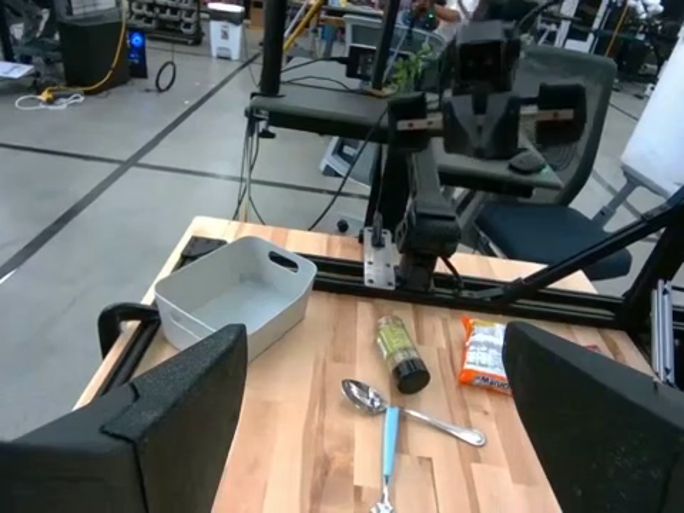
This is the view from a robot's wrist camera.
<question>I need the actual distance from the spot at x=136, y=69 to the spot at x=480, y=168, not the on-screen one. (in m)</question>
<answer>4.58 m</answer>
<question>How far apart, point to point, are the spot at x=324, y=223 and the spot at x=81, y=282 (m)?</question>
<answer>1.27 m</answer>
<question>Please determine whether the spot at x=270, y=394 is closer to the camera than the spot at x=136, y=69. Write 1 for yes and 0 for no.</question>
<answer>1</answer>
